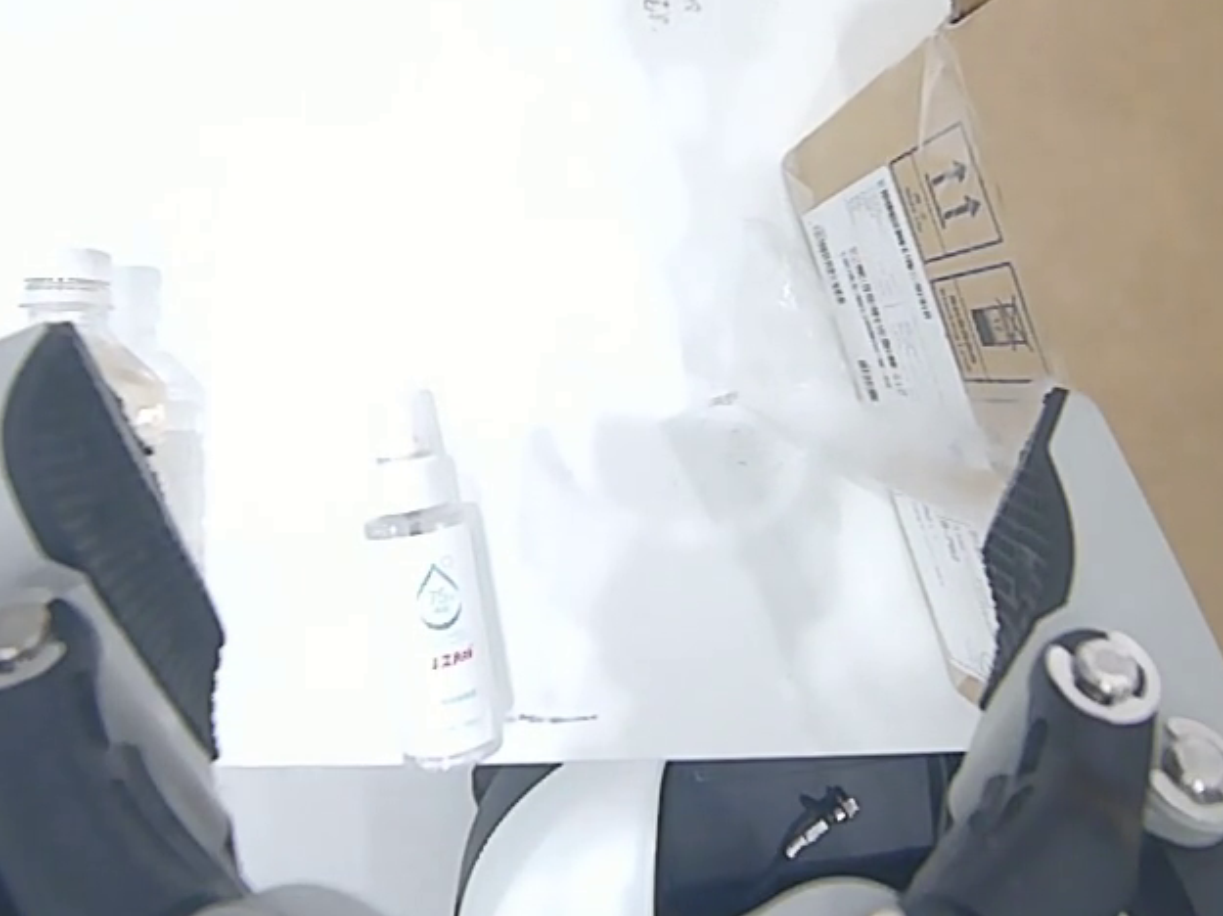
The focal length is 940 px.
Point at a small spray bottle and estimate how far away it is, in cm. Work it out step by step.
Location: (431, 592)
Opposite edges: (392, 406), (456, 767)
Size in the image = √((456 − 392)² + (767 − 406)²) = 367 px
True size ≈ 13.3 cm
Depth = focal length × true size / size in the image = 940 × 13.3 / 367 = 34.1 cm
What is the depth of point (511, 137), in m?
0.384
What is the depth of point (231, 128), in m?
0.376
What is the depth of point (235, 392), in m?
0.374
